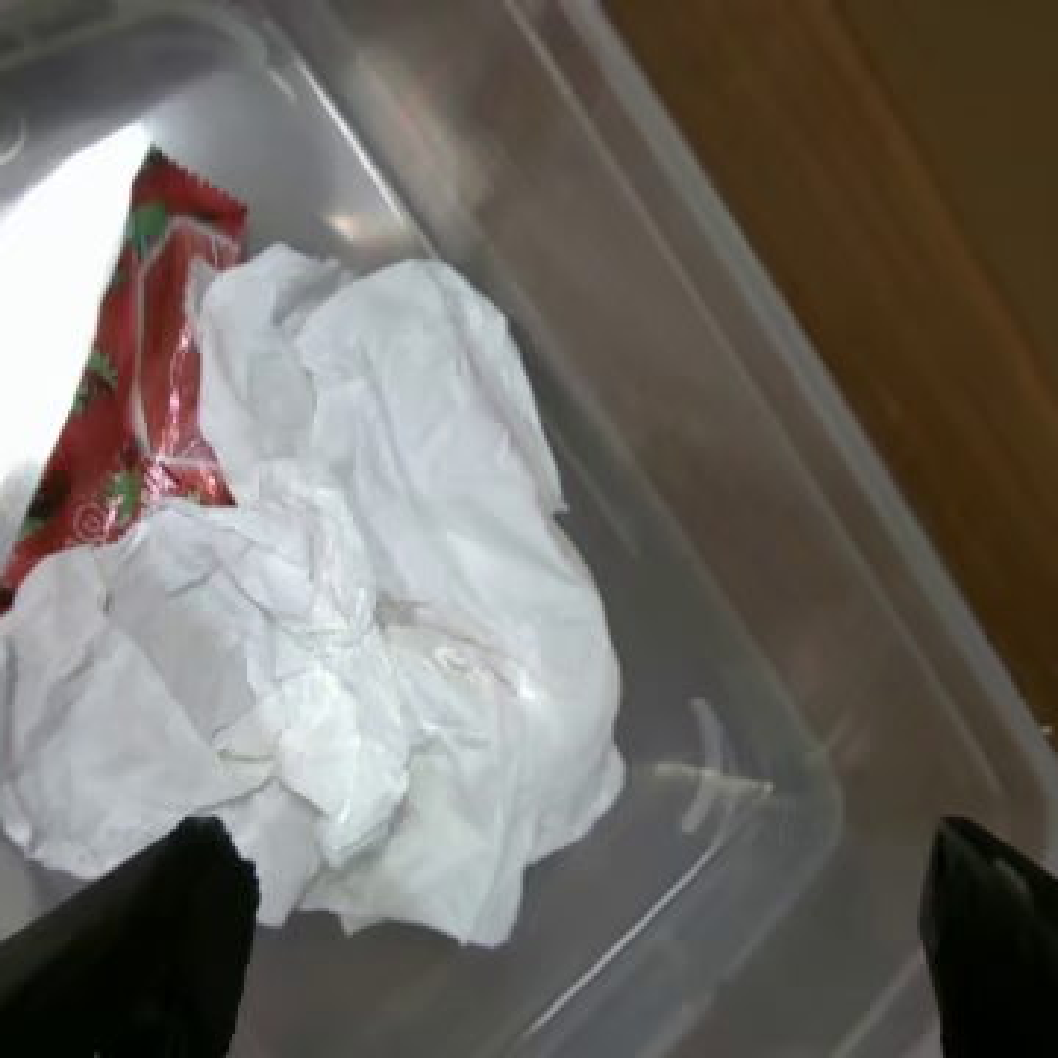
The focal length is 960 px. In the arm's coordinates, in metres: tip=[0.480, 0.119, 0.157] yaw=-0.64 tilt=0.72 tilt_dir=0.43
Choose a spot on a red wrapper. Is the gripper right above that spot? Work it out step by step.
Red wrapper: at (133, 456)
Spot straight below the gripper: (351, 765)
Offset right in the image: about -0.050 m
Offset up in the image: about 0.067 m
Image right, in the arm's axes = (cos(yaw), sin(yaw)) = (cos(-0.64), sin(-0.64)) = (0.802, -0.597)
Image up, in the arm's axes = (-sin(yaw), cos(yaw)) = (0.597, 0.802)
Move = offset right * image right + offset up * image up = -0.050 * (0.802, -0.597) + 0.067 * (0.597, 0.802) = (0.000, 0.084) m
New position = tip + move = (0.480, 0.119) + (0.000, 0.084) = (0.480, 0.203) m
Length of the move = sqrt(0.000^2 + 0.084^2) = 0.084 m
Lined up (within 0.02 m)? 0.084 >= 0.02, so no
